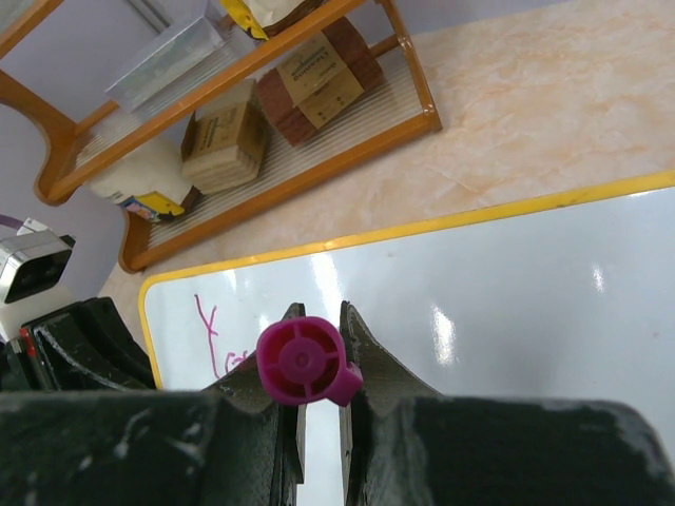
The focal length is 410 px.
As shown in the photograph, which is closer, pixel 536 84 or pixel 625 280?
pixel 625 280

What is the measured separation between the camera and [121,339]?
31.3 centimetres

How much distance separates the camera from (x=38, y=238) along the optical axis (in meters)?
0.286

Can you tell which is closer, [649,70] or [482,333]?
[482,333]

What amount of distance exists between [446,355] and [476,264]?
4.4 centimetres

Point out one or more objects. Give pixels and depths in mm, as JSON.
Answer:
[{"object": "magenta marker", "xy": [304, 362], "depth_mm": 76}]

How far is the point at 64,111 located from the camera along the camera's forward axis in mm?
631

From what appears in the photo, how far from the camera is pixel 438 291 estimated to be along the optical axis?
0.185 meters

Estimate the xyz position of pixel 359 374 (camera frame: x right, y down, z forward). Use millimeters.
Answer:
(4, 23, 82)

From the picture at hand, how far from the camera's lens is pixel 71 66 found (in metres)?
0.640

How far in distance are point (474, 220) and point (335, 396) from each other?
121 mm

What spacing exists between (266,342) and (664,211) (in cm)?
14.8

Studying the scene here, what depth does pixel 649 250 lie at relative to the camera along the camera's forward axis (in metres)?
0.147

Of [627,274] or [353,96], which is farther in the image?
[353,96]

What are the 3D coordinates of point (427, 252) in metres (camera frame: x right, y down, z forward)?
(0.040, -0.002, 0.185)

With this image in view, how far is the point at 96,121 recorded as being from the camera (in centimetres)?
58.8

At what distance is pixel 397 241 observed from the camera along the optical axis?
0.631 ft

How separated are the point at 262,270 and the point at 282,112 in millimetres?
327
